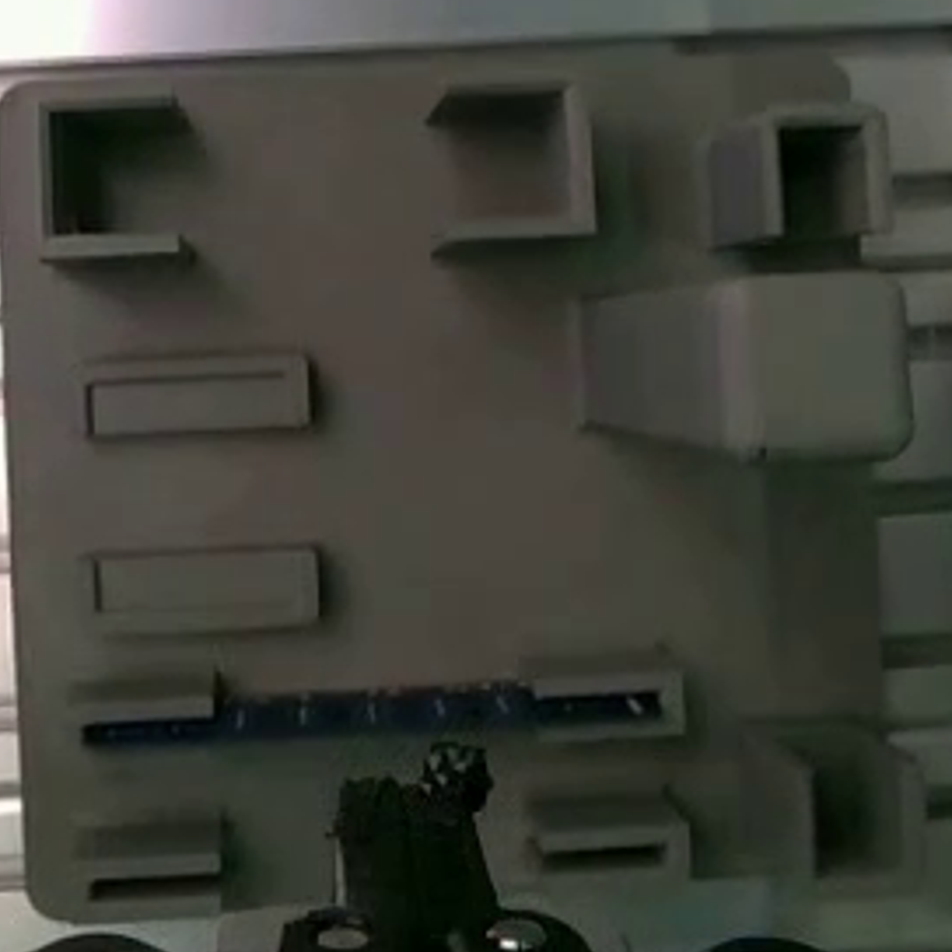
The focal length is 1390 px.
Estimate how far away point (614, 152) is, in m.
0.351
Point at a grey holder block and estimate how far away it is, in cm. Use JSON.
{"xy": [750, 365], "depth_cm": 21.1}
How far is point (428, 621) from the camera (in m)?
0.344
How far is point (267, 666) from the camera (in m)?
0.341
